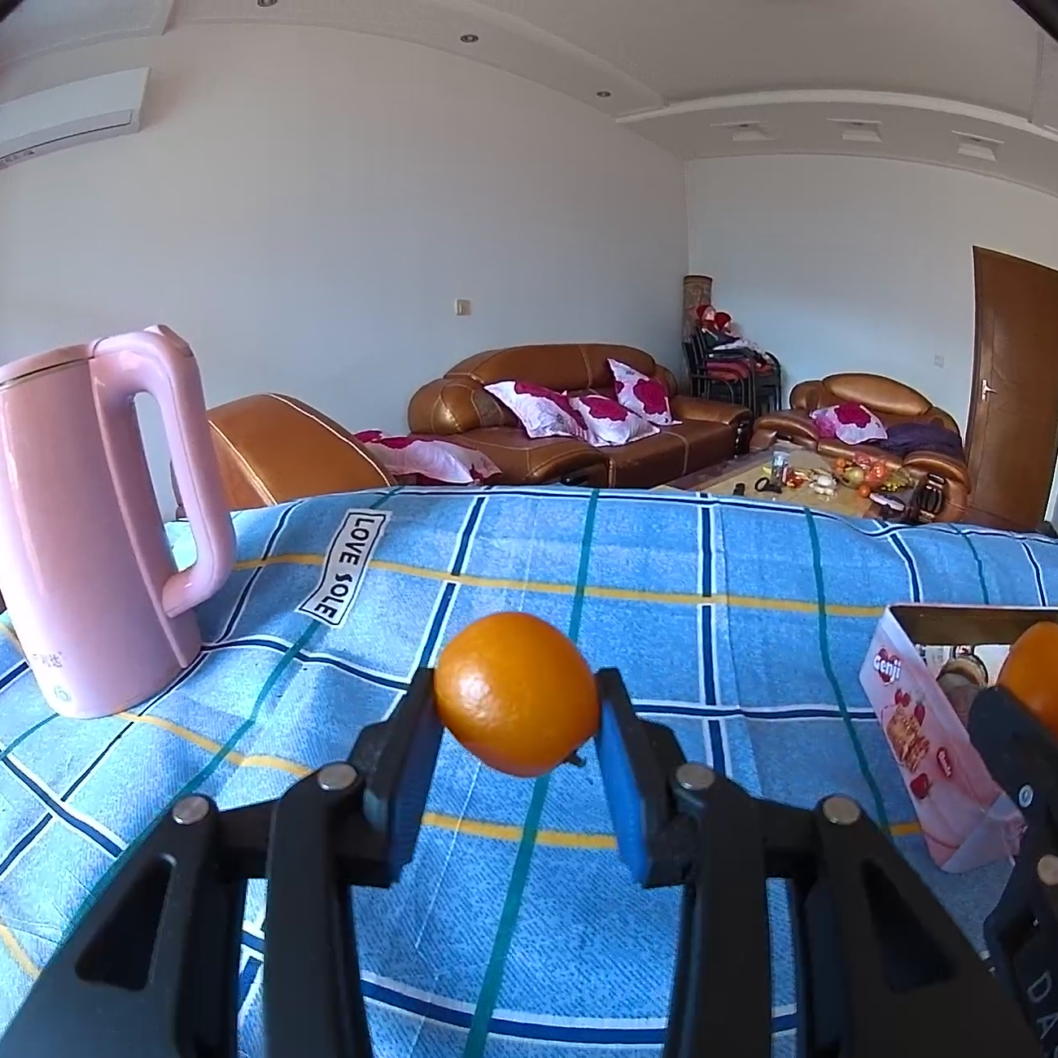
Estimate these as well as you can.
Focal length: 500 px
(1) Any idea how wide the orange located at (514, 684) is? No need to be exact. Tell me briefly.
Solution: About 36 mm across.
(2) Camera distance of the tall pink kettle located at (98, 601)? No need to be exact. Tell me briefly.
Solution: Roughly 209 mm from the viewpoint.
(3) Is the orange located at (514, 684) or the blue checked cloth located at (736, 615) the nearer one? Answer in a sentence.
Solution: The orange is nearer.
